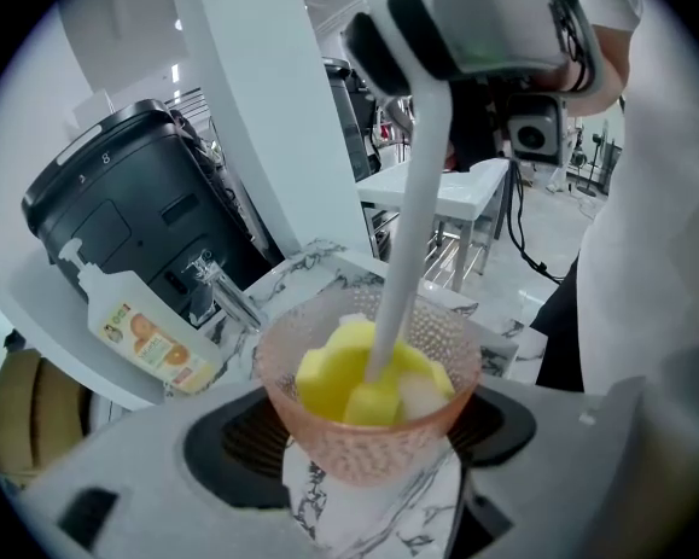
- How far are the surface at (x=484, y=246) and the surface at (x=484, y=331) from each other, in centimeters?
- Approx. 118.4 centimeters.
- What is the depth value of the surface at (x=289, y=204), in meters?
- Approx. 0.362 meters.
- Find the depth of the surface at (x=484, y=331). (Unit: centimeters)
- Approx. 17.6 centimeters.
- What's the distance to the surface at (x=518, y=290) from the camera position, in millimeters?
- Approx. 989 millimeters.
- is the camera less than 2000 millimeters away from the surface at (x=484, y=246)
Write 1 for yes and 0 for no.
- 1
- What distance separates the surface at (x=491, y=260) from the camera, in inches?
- Approx. 48.8 inches.
